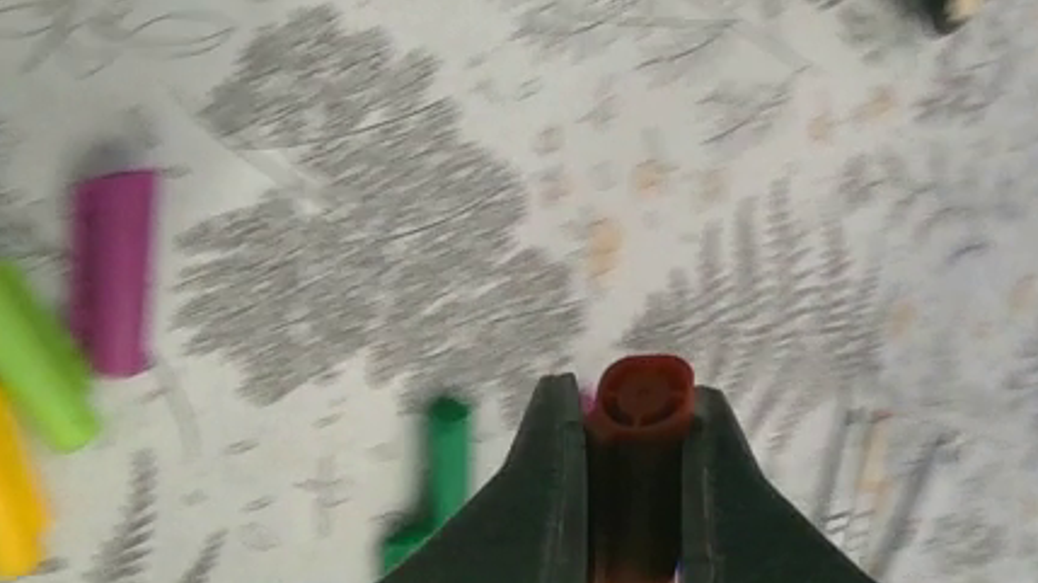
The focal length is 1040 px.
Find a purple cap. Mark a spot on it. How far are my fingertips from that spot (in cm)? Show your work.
Where the fingertips would meet: pixel (645, 409), depth ≈ 14.9 cm
Purple cap: pixel (114, 269), depth ≈ 20.0 cm
Ahead = object depth - fingertip depth = 20.0 - 14.9 = 5.1 cm
Right of the fingertips ≈ -10.3 cm
Down from the fingertips ≈ -2.0 cm
Straight-line distance = √(ahead² + right² + down²) = √(5.1² + (-10.3)² + (-2.0)²) = 11.7 cm
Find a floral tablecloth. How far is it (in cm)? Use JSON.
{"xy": [671, 47], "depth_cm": 31.4}
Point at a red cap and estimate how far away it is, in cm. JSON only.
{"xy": [644, 385], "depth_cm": 12.9}
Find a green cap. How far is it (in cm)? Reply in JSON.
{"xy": [18, 351], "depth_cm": 18.9}
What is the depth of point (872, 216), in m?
0.413
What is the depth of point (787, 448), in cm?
39.9
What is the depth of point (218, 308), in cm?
22.7
